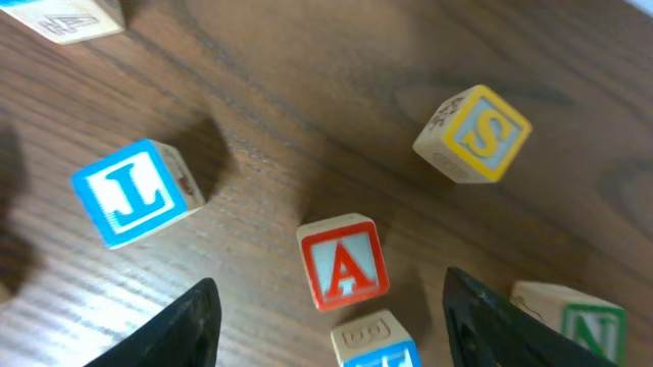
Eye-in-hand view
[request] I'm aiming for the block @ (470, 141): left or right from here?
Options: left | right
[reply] right
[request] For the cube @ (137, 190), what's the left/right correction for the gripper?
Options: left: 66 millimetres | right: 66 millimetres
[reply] left: 66 millimetres
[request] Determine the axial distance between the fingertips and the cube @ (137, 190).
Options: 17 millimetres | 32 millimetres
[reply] 32 millimetres
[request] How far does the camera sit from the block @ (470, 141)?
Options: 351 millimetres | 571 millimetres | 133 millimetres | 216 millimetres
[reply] 133 millimetres
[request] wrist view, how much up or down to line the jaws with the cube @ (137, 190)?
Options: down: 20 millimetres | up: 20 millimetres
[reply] up: 20 millimetres
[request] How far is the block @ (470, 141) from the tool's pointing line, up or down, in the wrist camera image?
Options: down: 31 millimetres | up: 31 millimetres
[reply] up: 31 millimetres
